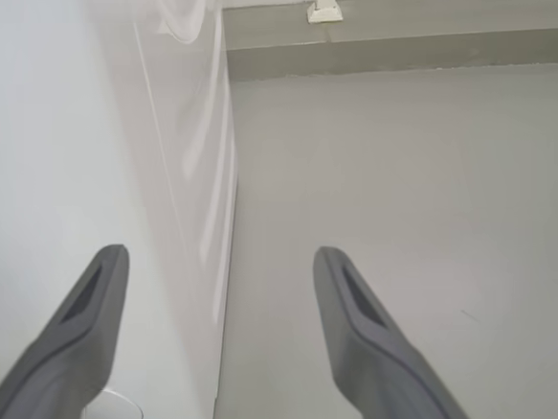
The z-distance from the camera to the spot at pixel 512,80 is 100.0 centimeters.
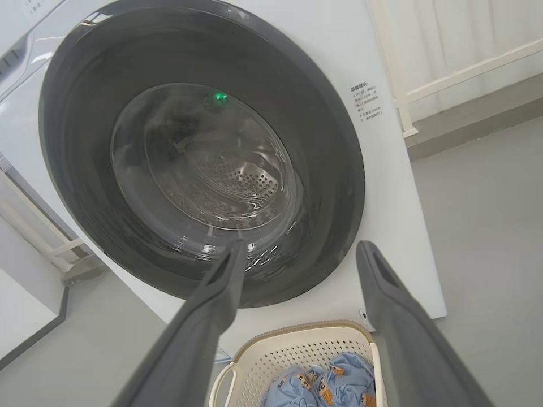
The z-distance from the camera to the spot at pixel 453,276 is 61.9 centimeters.
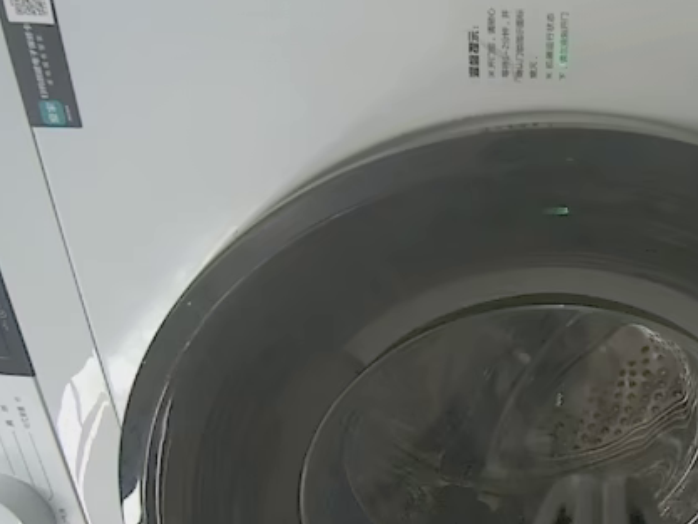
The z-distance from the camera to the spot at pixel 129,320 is 48.1 centimeters.
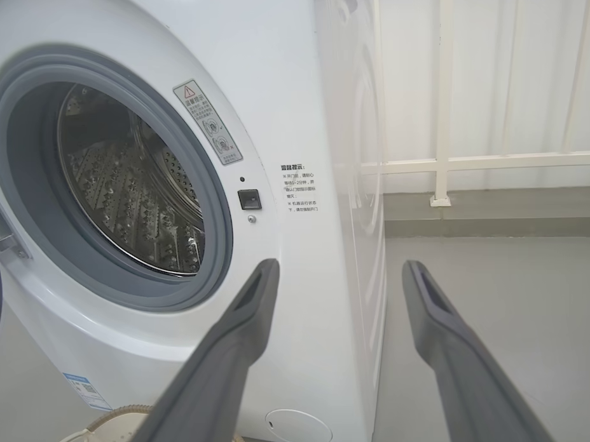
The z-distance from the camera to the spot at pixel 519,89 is 98.0 centimeters.
